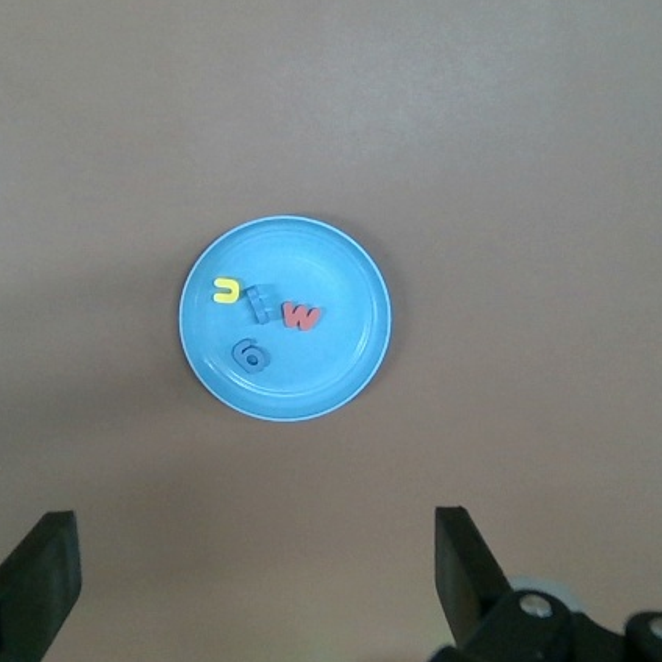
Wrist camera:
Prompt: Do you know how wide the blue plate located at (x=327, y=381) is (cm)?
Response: 20 cm

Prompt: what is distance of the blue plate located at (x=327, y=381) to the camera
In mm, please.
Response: 592 mm

